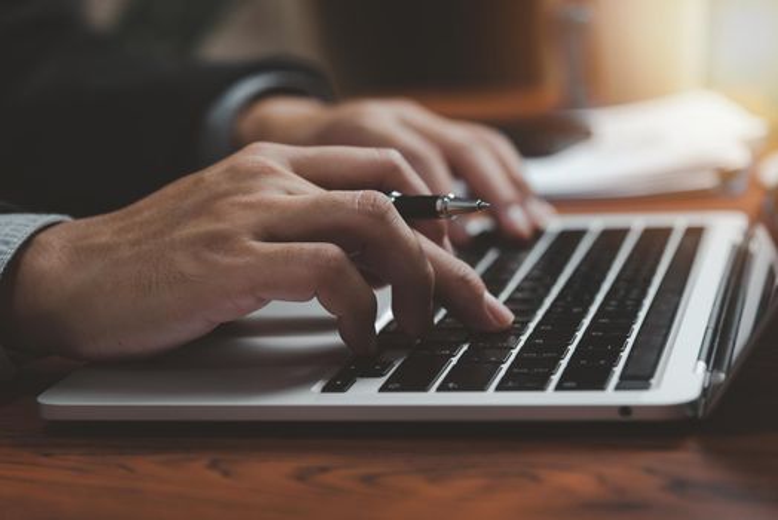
Input: Need depth of the laptop keyboard @ (x=548, y=323) from the camera. In cm, please.
Output: I'd say 58.3cm.
Input: What distance is the black pen @ (x=434, y=205) from the camera at (cm)?
Output: Its depth is about 60.8cm.
Input: How far into the scene is the gray shirt cuff @ (x=241, y=98), counting from the camera (cm)?
Output: Roughly 90.5cm.
Input: For this image, determine the depth of the pen barrel @ (x=417, y=207). In cm, please.
Output: That's 61.0cm.
Input: From the camera's point of view, which is nearer: the point at (x=661, y=39) or the point at (x=181, y=403)?
Output: The point at (x=181, y=403).
Input: What's the depth to the point at (x=164, y=416) (cm)?
Output: Roughly 54.9cm from the viewpoint.
Input: Tell me the distance between the laptop keyboard @ (x=548, y=323) and the black pen @ (x=434, y=205). In cm, please.
Output: 6.3cm or so.
Input: Depth of the point at (x=233, y=397) from the viewer (cm)?
Output: 54.6cm, roughly.
